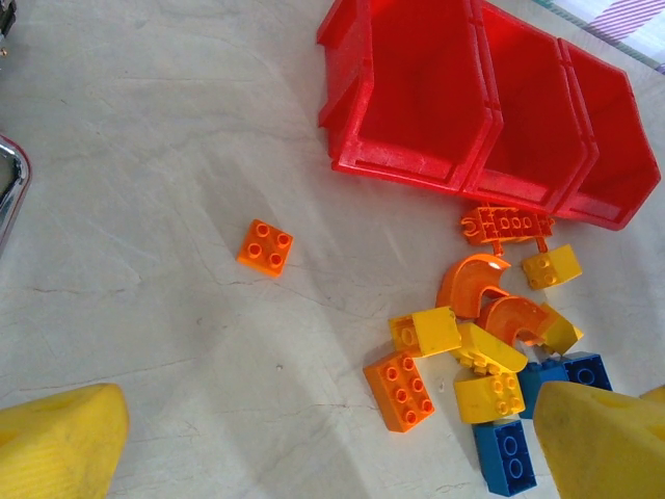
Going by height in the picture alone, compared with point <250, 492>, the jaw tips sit higher.
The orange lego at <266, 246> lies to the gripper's left.
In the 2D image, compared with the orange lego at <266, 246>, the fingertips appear lower.
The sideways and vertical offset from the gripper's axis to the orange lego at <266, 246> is 4 centimeters left and 5 centimeters down.
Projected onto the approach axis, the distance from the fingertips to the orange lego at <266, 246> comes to 19 centimeters.
